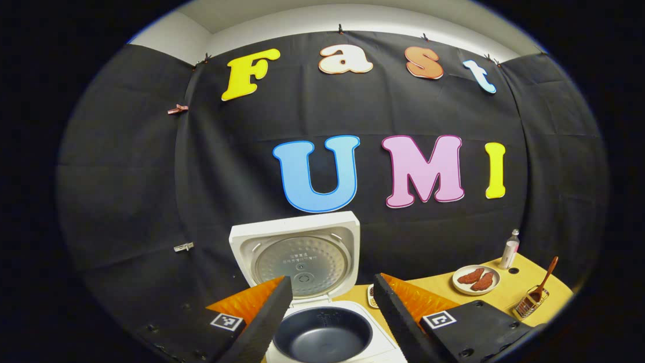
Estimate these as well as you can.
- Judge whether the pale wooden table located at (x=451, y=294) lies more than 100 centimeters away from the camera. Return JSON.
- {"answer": false}
